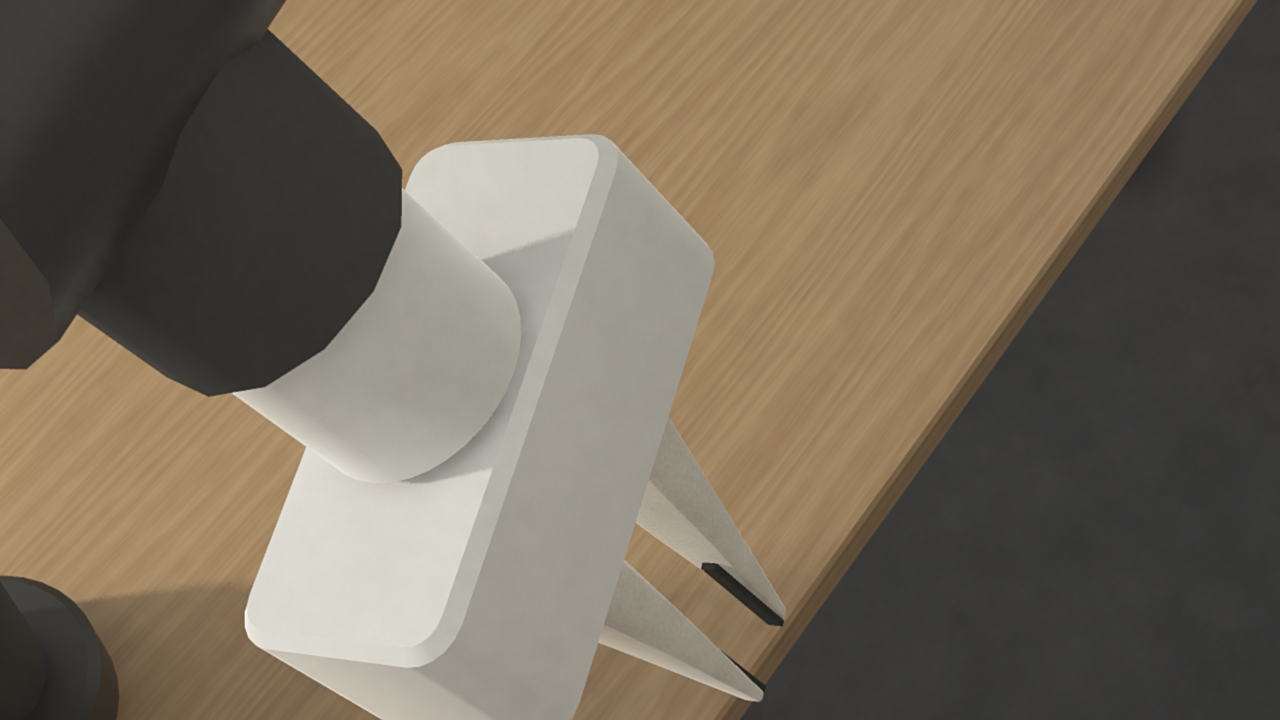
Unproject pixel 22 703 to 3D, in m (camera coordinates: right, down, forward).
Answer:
(-0.234, 0.130, 0.781)

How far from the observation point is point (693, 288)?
1.375 ft

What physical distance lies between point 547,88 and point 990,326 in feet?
0.809

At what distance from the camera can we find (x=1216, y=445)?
1789 millimetres

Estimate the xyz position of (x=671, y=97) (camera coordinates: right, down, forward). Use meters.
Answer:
(0.015, -0.126, 0.989)

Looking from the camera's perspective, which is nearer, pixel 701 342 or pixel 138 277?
pixel 138 277

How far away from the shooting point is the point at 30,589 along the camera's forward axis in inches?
32.21

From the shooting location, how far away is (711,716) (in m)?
0.812

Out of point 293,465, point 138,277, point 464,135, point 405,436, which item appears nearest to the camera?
point 138,277

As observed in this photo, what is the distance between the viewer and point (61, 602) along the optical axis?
814 mm

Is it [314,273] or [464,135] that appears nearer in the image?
[314,273]

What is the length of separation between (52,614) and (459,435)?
49.0 cm

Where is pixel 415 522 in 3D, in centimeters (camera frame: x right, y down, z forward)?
(-4.1, 2.9, 37.5)

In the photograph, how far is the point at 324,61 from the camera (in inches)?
39.87

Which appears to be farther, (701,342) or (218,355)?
(701,342)

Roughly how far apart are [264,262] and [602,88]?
68.1 cm

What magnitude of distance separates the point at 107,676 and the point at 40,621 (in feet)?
0.112

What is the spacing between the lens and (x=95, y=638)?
0.809m

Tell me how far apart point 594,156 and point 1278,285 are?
5.229 ft

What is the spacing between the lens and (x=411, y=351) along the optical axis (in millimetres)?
356

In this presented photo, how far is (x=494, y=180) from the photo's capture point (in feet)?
1.342

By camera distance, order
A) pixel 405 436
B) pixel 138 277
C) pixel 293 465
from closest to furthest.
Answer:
pixel 138 277, pixel 405 436, pixel 293 465

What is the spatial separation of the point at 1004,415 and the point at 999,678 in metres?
0.253
